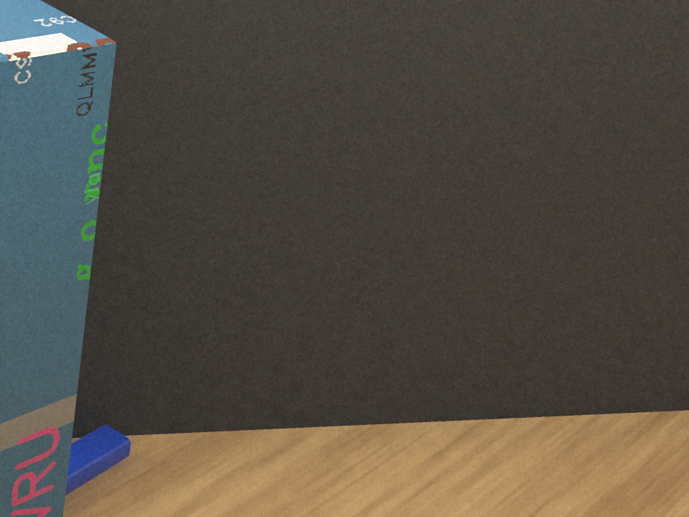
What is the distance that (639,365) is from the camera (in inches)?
21.63

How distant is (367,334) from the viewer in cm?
49.7

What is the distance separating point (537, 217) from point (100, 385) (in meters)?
0.166

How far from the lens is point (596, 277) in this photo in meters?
0.518

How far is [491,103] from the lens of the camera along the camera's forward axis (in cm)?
46.4

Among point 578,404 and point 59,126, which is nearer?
point 59,126

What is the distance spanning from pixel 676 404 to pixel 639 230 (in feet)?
0.304

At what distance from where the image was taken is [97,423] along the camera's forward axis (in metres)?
0.479

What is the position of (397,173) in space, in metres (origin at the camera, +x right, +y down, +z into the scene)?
(0.018, -0.029, 0.466)

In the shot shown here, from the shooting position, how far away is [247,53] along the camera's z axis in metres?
0.426

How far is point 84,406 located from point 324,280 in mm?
94

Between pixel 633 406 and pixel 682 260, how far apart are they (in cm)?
6.9

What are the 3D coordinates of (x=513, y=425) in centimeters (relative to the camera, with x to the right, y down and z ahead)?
(6.6, 6.5, 53.7)

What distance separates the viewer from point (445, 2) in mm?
439

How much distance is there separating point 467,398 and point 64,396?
200 millimetres

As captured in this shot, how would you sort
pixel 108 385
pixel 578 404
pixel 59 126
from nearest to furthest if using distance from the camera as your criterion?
pixel 59 126 < pixel 108 385 < pixel 578 404

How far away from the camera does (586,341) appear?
21.00 inches

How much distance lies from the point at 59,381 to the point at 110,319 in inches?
3.67

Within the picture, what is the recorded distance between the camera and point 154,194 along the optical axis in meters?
0.441

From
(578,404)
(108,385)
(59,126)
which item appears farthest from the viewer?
(578,404)

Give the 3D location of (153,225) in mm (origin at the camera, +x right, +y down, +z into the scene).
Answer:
(-62, -11, 446)

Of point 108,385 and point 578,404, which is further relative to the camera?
point 578,404
